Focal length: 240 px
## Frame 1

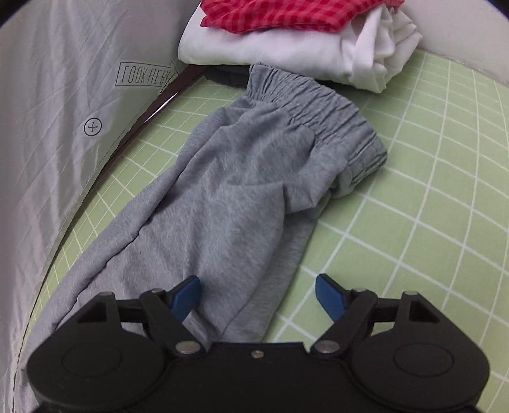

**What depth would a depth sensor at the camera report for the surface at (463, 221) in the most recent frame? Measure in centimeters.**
Judging by eye, the surface at (463, 221) in the most recent frame is 14.1 cm from the camera.

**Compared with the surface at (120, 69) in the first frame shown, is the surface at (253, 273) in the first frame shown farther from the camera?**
no

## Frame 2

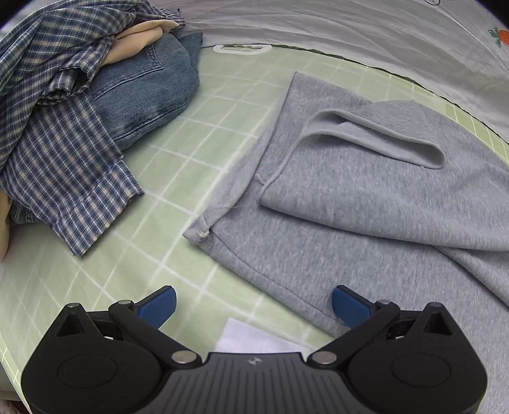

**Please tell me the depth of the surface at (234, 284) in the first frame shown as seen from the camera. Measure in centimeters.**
The depth of the surface at (234, 284) in the first frame shown is 13.9 cm.

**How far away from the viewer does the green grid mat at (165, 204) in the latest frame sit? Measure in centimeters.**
The distance between the lens and the green grid mat at (165, 204) in the latest frame is 18.5 cm.

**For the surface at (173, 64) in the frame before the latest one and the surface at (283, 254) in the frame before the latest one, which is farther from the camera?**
Seen from the camera, of the surface at (173, 64) in the frame before the latest one and the surface at (283, 254) in the frame before the latest one the further one is the surface at (173, 64) in the frame before the latest one.

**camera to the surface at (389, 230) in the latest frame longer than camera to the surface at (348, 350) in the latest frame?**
yes

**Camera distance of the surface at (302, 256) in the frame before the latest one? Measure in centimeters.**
Measured from the camera, the surface at (302, 256) in the frame before the latest one is 16.8 cm away.

